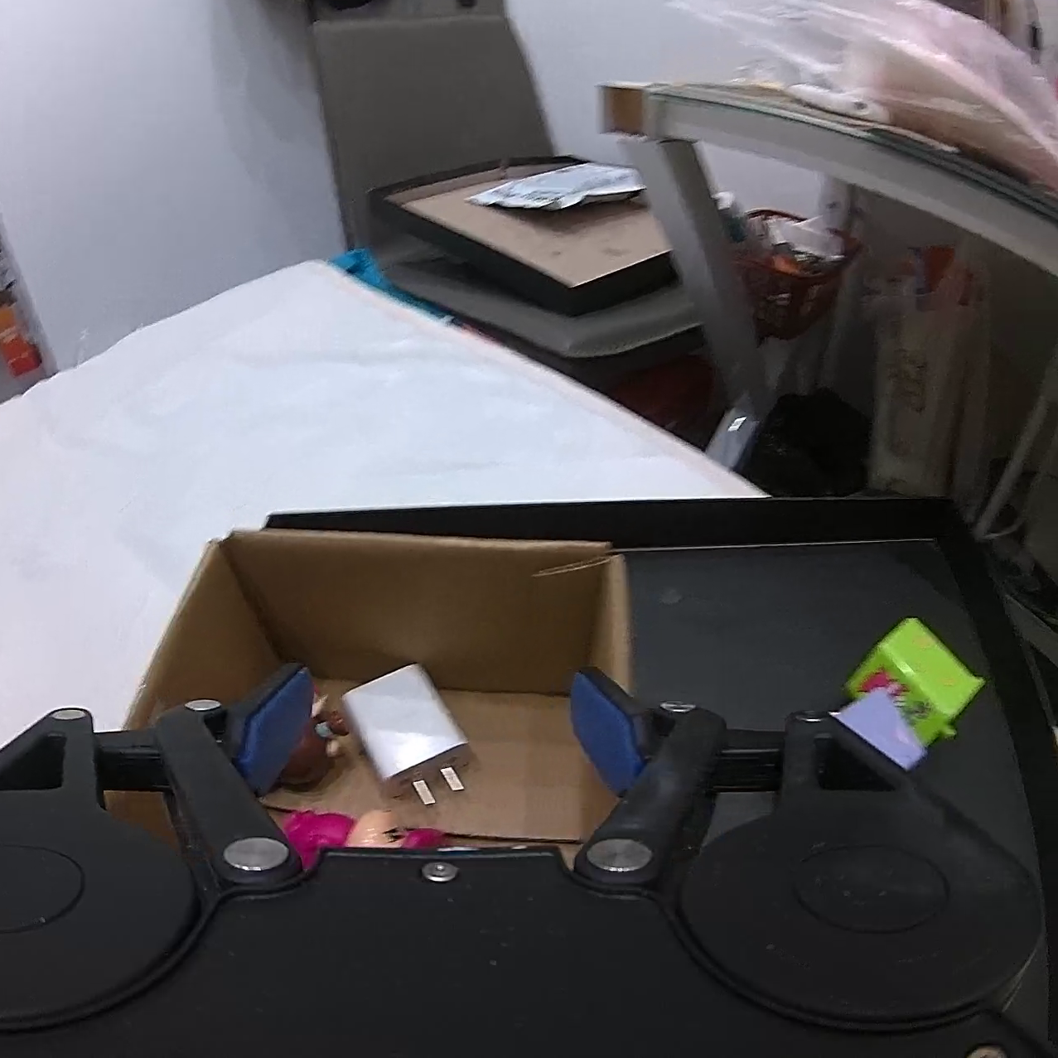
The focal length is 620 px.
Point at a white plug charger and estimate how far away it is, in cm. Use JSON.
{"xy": [409, 723], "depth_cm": 22.8}
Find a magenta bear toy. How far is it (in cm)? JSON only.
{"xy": [330, 827], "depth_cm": 19.8}
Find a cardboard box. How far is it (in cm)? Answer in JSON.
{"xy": [422, 595], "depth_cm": 22.0}
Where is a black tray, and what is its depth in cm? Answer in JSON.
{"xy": [794, 578], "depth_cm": 28.1}
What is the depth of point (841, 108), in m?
0.229
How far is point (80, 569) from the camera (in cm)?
35.0
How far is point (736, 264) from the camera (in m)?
0.430
